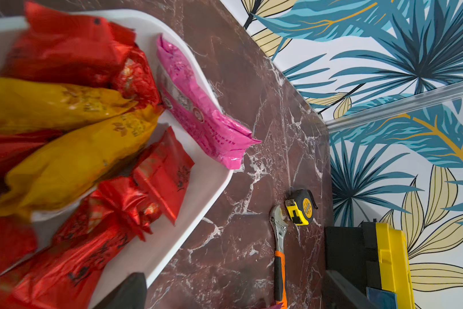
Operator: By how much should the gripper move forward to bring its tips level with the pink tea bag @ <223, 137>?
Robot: About 4.2 inches.
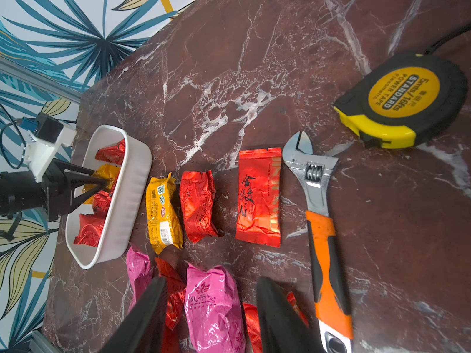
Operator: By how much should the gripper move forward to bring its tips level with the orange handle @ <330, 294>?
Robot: About 2.1 inches.
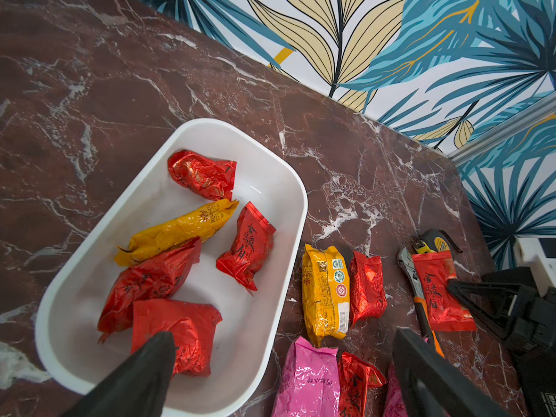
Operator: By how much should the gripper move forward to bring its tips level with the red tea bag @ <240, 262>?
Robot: About 5.0 inches.
